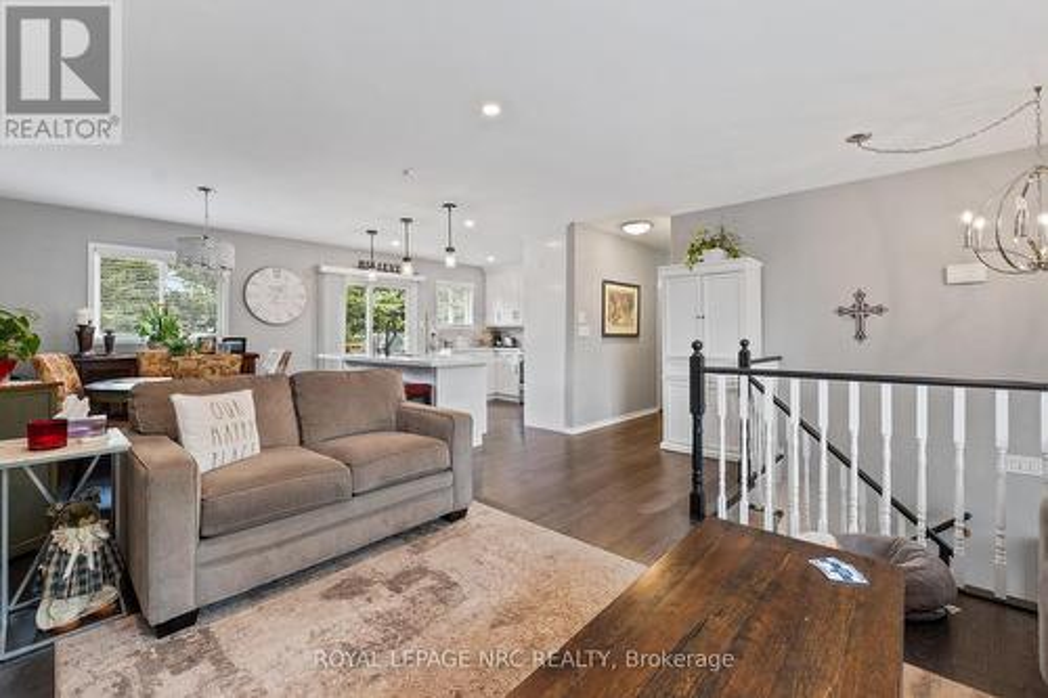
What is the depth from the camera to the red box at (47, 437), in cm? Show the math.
Edges: (26, 434), (68, 434)
True size across the line of sight: about 16.6 cm
Apparent size = 68 - 26 = 42 px
Focal length: about 470 px
Distance from the camera = focal length * true size / apparent size = 470 * 16.6 / 42 = 185.8 cm
